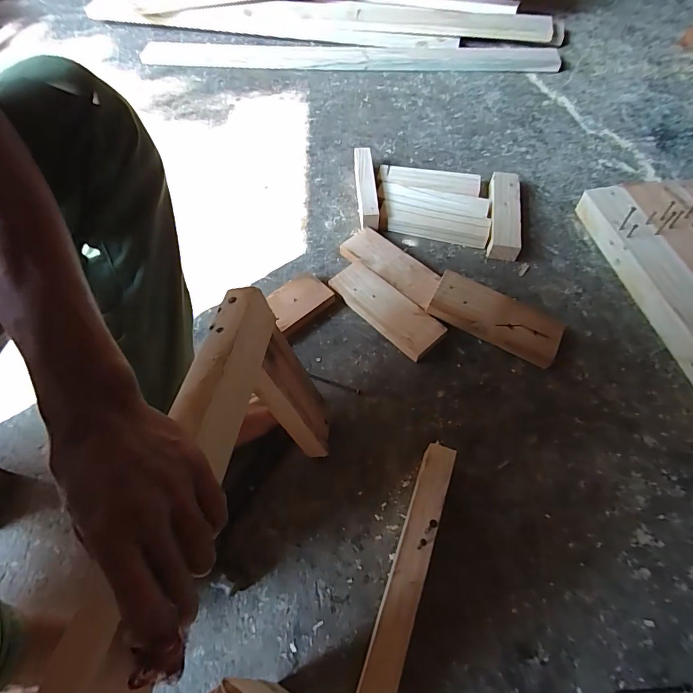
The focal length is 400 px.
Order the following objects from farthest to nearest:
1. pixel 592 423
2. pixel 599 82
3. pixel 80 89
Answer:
1. pixel 599 82
2. pixel 592 423
3. pixel 80 89

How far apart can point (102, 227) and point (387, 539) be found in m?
0.459

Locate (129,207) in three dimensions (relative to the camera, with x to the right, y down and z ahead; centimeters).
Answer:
(-19.2, -12.3, 35.8)

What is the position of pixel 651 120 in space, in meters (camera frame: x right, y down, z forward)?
(0.742, -0.550, 0.984)

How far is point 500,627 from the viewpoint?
1.477 ft

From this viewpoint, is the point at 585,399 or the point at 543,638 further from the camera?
the point at 585,399

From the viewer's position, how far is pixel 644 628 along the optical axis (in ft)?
1.489

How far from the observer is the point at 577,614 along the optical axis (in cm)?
46.0

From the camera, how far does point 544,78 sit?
1084 millimetres

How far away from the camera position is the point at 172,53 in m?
1.189

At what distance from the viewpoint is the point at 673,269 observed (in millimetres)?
649

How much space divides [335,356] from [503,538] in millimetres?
335

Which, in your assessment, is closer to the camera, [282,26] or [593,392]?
[593,392]

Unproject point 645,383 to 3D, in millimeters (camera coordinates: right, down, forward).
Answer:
(449, 56, 608)

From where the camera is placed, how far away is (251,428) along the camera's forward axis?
54.1cm

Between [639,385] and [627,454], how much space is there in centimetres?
11.8

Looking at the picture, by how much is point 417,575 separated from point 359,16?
4.652 ft

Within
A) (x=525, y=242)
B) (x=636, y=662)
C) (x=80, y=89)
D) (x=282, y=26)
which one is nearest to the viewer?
(x=80, y=89)

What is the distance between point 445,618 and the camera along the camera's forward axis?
1.494ft

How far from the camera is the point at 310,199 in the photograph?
83.0 centimetres

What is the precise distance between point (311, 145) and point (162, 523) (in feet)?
2.924

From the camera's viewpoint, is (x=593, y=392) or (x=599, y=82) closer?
(x=593, y=392)

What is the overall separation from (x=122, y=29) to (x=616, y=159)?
57.07 inches
